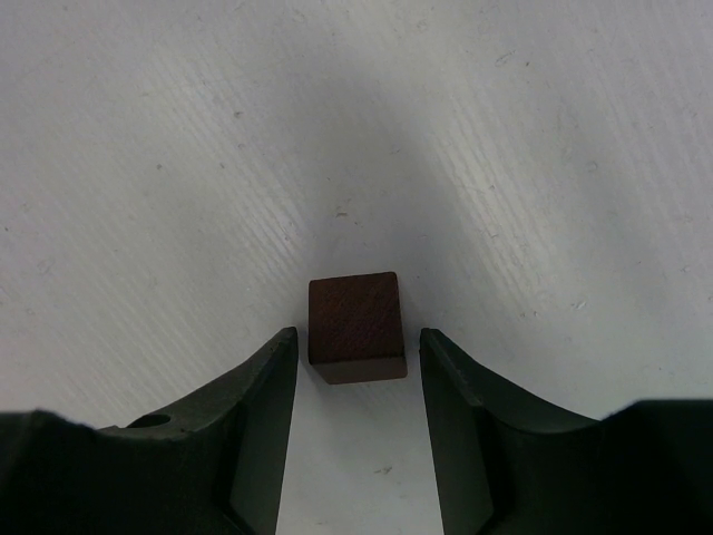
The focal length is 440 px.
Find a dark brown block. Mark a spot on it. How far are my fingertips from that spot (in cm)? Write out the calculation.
Where the fingertips would meet: pixel (361, 327), depth ≈ 14.9 cm
Dark brown block: pixel (354, 311), depth ≈ 14.0 cm
Ahead = object depth - fingertip depth = 14.0 - 14.9 = -0.9 cm
Right of the fingertips ≈ -0.2 cm
Down from the fingertips ≈ -0.6 cm
Total distance = sqrt(ahead^2 + right^2 + down^2) = sqrt((-0.9)^2 + (-0.2)^2 + (-0.6)^2) = 1.1 cm
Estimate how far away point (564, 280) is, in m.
0.143
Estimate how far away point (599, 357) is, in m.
0.150
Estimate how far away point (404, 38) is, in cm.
12.4
